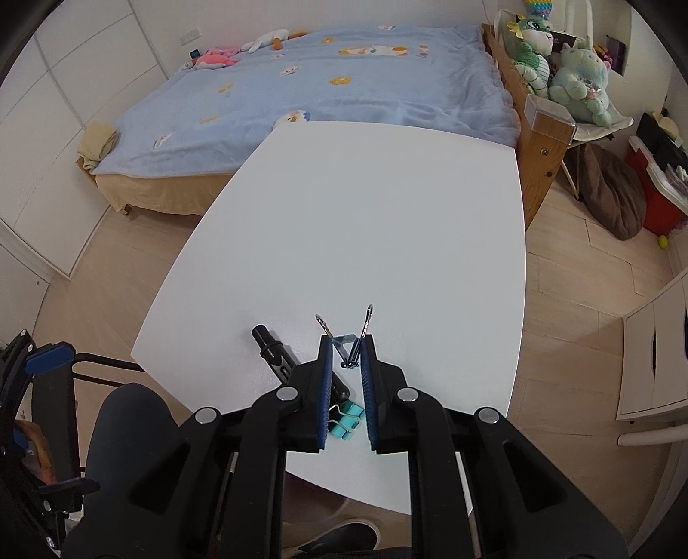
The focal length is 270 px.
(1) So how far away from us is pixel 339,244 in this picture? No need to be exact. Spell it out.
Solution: nine inches
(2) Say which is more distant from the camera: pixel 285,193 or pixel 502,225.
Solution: pixel 285,193
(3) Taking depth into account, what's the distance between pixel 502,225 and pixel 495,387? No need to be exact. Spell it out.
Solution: six inches
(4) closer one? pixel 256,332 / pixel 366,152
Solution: pixel 256,332
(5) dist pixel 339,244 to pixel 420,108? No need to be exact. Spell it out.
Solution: thirteen inches
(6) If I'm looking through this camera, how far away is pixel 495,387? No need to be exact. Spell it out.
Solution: six inches
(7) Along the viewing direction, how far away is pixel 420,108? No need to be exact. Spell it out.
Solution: fifteen inches
